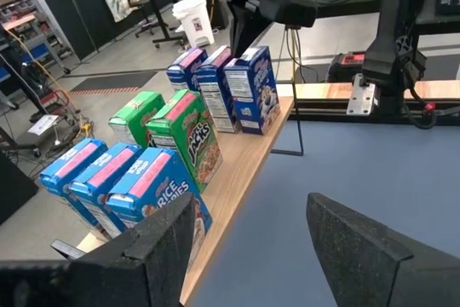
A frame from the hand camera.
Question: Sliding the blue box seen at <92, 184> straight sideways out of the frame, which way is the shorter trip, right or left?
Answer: Left

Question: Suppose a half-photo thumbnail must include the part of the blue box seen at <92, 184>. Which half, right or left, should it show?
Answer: Left

